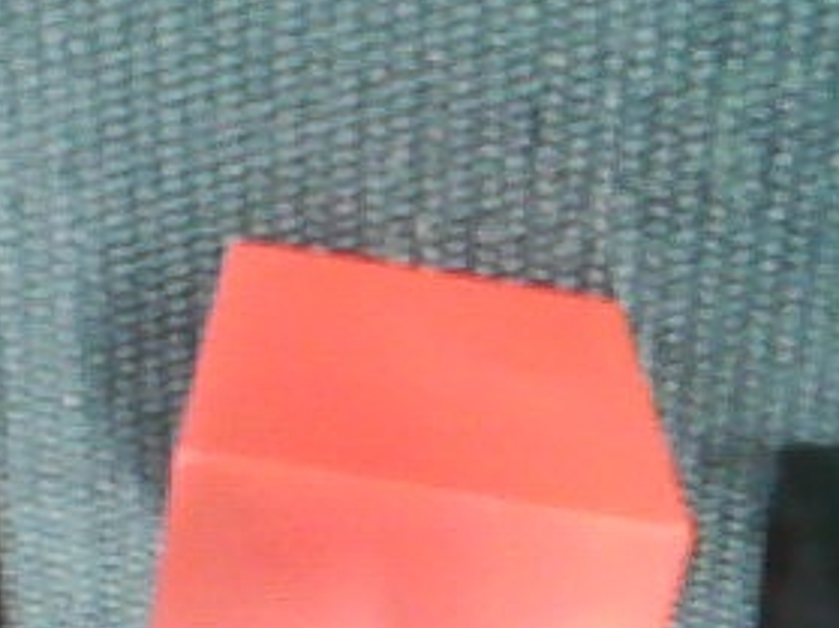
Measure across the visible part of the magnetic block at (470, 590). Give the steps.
Physical size ~ 3.4 cm
Endpoints: (164, 545), (673, 620)
Apparent size = sqrt((673 - 164)**2 + (620 - 545)**2) = 514 px
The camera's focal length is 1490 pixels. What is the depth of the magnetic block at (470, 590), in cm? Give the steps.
Distance from the camera = focal length * physical size / apparent size = 1490 * 3.4 / 514 = 9.9 cm
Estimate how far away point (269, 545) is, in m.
0.098
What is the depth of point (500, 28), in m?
0.122
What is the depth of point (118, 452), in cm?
13.6
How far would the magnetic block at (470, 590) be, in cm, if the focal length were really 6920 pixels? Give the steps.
Distance from the camera = focal length * physical size / apparent size = 6920 * 3.4 / 514 = 45.8 cm
